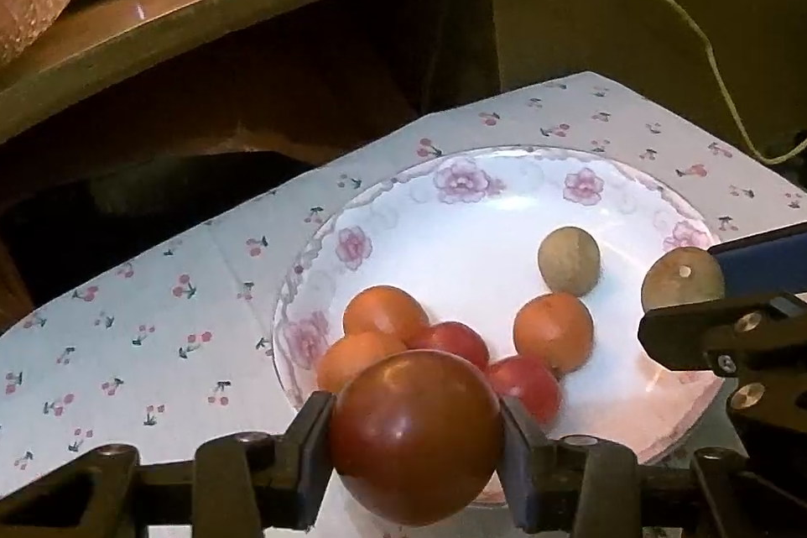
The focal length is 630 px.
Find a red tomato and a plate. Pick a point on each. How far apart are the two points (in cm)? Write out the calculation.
Red tomato: pixel (525, 378), depth ≈ 20.3 cm
Plate: pixel (455, 231), depth ≈ 29.0 cm
Offset across the image ≈ 5.6 cm
Depth offset = 29.0 - 20.3 = 8.7 cm
Distance = √(offset across the image² + depth offset²) = √(5.6² + 8.7²) = 10.3 cm
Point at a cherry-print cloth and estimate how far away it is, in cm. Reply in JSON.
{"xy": [157, 356], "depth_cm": 27.7}
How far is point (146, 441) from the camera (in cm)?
24.1
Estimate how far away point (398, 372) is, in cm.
12.9
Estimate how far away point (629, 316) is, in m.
0.242
